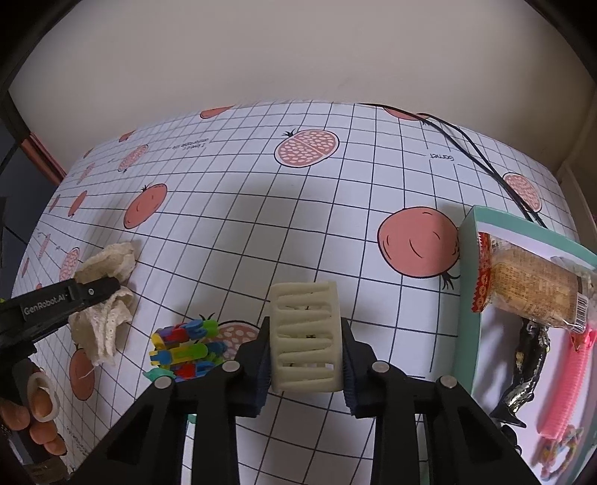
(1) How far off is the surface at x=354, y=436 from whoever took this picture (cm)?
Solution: ~10.8 centimetres
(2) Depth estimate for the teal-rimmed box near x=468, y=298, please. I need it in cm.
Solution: ~11.9 centimetres
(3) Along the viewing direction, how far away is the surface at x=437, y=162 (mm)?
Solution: ~190 millimetres
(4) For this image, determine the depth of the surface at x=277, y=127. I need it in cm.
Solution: ~24.5 centimetres
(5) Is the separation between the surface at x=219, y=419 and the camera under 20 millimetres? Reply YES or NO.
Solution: NO
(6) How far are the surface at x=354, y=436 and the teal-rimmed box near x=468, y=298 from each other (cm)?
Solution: ~11.2 centimetres
